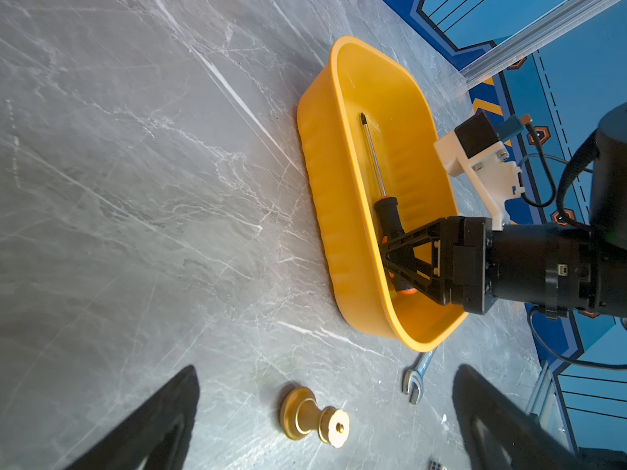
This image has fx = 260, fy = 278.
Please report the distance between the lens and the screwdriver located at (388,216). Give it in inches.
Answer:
11.2in.
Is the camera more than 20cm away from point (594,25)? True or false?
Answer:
True.
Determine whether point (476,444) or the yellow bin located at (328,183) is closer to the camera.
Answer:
Point (476,444).
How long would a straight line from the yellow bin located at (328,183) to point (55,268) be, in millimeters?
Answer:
164mm.
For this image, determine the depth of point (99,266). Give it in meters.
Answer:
0.141m.
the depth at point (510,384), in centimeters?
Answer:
45.3cm.
